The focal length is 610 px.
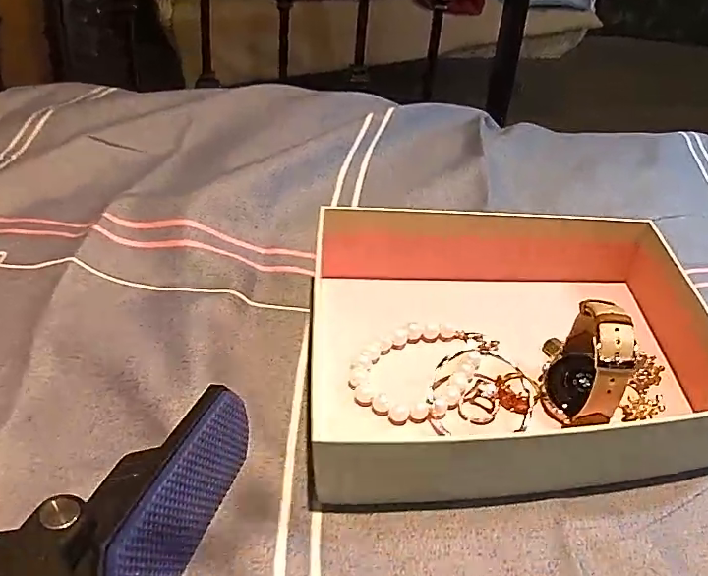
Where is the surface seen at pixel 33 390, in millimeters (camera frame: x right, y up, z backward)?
(-161, -54, -269)

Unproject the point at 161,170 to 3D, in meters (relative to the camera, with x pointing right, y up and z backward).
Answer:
(-0.139, 0.079, -0.411)

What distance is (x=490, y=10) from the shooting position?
4.215 ft

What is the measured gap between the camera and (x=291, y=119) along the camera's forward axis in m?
0.471

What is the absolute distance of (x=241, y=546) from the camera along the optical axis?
8.63 inches

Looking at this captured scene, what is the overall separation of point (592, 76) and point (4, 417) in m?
2.062

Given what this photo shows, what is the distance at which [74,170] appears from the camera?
403mm

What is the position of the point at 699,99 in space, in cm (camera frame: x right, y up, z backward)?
(121.0, 65.6, -181.0)

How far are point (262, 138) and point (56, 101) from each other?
0.706 ft

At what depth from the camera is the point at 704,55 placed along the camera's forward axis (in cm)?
219.2

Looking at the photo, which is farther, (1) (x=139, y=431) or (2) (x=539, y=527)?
(1) (x=139, y=431)

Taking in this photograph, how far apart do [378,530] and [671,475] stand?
5.55 inches

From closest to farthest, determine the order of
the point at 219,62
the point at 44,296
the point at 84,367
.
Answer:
the point at 84,367 → the point at 44,296 → the point at 219,62

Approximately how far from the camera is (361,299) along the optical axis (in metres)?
0.340

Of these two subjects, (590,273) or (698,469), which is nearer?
(698,469)

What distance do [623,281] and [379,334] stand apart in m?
0.165

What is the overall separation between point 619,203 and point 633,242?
89 millimetres

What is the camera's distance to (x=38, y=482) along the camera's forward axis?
0.232 meters

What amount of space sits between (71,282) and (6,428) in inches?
3.81

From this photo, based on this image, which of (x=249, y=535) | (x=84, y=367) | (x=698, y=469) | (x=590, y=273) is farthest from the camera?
(x=590, y=273)

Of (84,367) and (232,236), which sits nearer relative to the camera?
(84,367)

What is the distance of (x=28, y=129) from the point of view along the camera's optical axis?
449mm

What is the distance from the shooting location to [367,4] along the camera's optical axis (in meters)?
0.777
